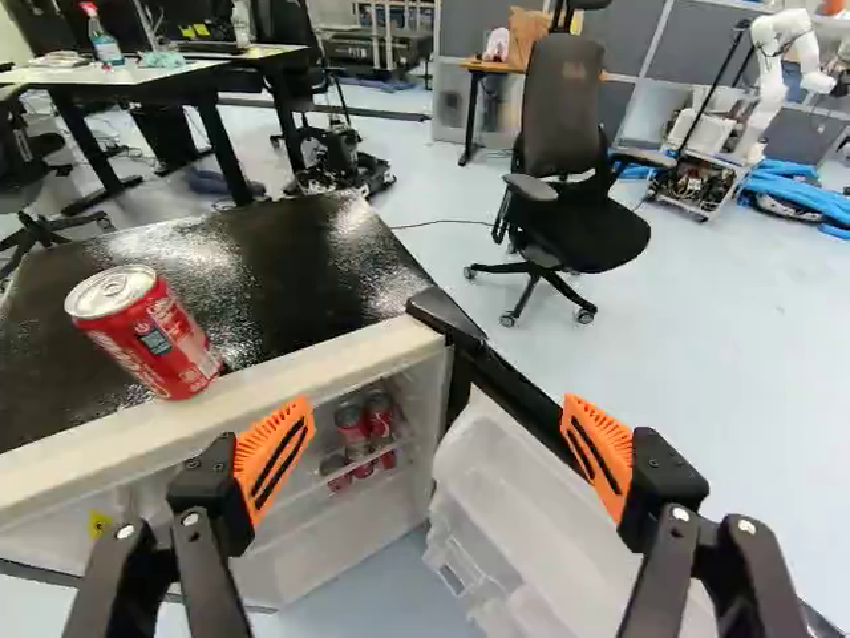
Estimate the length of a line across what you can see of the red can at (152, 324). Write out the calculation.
Actual size ~ 5.7 cm
Edges: (117, 360), (176, 301)
Size in pixels = sqrt((176 - 117)**2 + (360 - 301)**2) = 83 px
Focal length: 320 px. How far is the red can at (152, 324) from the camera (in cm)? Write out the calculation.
Depth = focal length * actual size / size in pixels = 320 * 5.7 / 83 = 22.0 cm
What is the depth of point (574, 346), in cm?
140.8
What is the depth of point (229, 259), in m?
0.407
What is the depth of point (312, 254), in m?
0.425
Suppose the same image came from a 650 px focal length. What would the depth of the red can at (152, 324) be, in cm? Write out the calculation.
Depth = focal length * actual size / size in pixels = 650 * 5.7 / 83 = 44.6 cm
